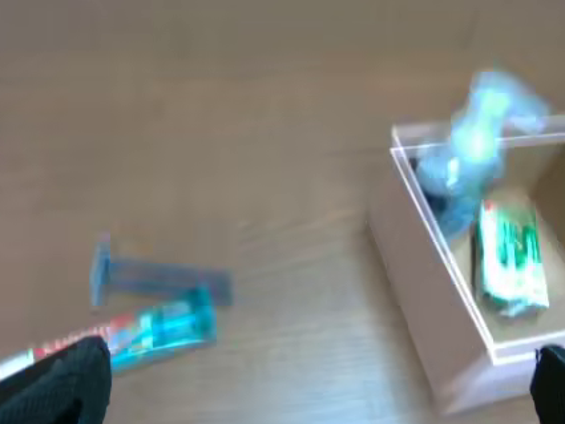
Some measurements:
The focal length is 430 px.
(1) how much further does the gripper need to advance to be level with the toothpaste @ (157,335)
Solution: 7.2 inches
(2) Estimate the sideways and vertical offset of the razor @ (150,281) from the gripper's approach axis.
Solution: 5.7 inches to the left, 5.6 inches down
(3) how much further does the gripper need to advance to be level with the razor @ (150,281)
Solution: 8.8 inches
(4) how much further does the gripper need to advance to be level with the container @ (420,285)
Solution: 7.7 inches
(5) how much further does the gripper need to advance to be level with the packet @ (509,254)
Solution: 9.9 inches
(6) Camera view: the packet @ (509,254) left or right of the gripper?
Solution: right
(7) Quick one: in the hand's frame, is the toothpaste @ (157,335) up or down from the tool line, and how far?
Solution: 6.4 inches down
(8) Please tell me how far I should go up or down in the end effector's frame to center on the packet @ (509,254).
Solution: 5.3 inches down
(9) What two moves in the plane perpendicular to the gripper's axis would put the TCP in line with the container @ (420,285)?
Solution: 2.8 inches to the right, 4.9 inches down
